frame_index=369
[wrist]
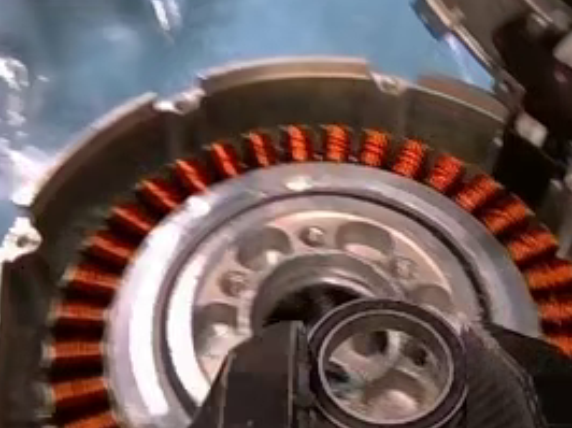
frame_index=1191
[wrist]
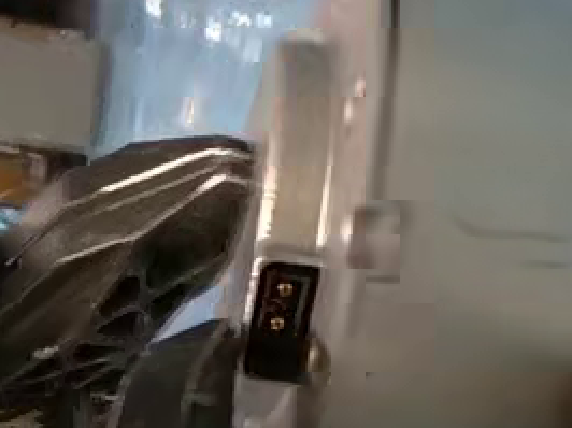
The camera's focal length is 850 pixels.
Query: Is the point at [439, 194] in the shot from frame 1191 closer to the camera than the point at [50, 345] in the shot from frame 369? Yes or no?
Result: Yes.
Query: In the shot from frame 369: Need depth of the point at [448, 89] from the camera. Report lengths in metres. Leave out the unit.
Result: 0.140
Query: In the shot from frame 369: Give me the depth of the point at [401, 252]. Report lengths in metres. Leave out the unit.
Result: 0.125
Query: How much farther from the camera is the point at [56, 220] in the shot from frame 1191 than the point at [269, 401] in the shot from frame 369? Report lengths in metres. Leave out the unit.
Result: 0.062
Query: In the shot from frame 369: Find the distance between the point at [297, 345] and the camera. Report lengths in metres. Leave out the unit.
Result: 0.090
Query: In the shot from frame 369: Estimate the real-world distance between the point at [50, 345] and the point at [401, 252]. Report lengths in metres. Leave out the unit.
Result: 0.052
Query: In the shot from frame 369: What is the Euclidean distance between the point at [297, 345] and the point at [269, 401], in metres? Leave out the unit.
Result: 0.013
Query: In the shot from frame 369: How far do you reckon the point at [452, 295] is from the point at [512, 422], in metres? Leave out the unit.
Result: 0.041
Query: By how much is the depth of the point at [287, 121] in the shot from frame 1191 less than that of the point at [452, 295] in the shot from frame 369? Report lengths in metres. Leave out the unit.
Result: 0.021
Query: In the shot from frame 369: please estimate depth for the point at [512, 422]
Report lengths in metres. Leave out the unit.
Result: 0.079
